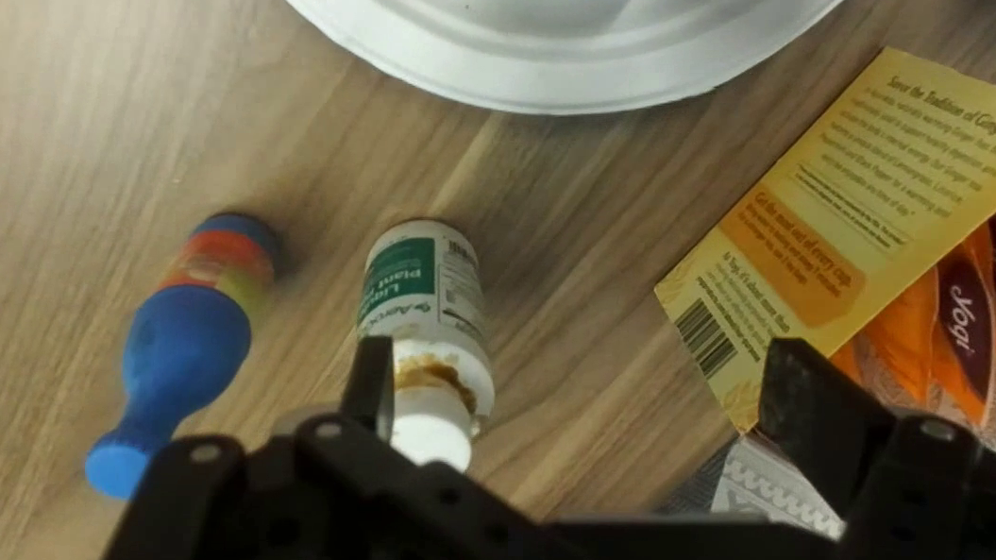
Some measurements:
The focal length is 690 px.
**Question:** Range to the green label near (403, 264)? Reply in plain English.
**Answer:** I'd estimate 22.0 centimeters.

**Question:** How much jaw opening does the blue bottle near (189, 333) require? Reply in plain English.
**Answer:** Around 3.1 centimeters, I'd say.

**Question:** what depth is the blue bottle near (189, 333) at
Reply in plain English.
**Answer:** 18.5 centimeters from the camera.

